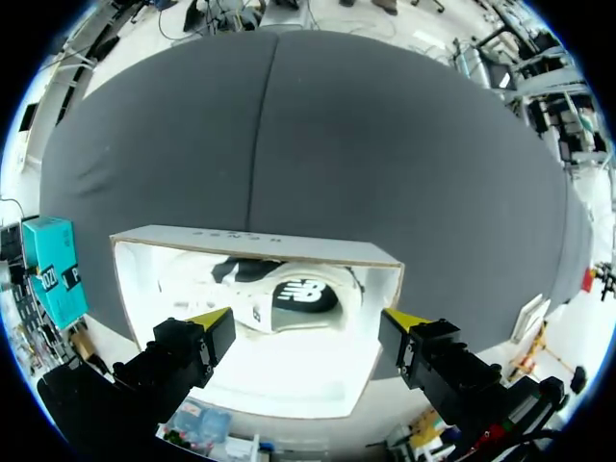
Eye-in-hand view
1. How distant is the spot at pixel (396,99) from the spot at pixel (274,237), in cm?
29.1 cm
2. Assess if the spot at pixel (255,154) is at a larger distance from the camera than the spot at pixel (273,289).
yep
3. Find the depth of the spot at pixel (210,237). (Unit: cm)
23.3 cm
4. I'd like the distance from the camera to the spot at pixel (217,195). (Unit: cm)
27.4 cm
